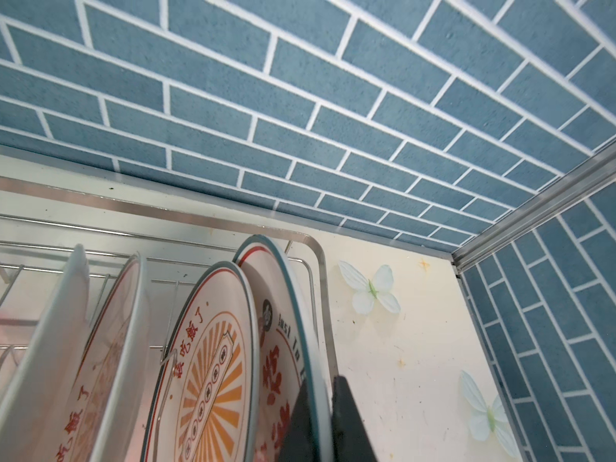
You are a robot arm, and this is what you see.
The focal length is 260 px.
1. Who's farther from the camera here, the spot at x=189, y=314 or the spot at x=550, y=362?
The spot at x=550, y=362 is farther.
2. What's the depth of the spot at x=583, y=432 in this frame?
Depth: 34.3 centimeters.
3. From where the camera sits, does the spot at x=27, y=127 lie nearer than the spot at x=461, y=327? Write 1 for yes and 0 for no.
1
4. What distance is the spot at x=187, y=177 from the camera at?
Looks like 38.4 centimeters.
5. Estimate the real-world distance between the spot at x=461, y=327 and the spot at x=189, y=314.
Close to 44.0 centimeters.
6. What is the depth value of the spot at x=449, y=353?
I'd say 39.5 centimeters.
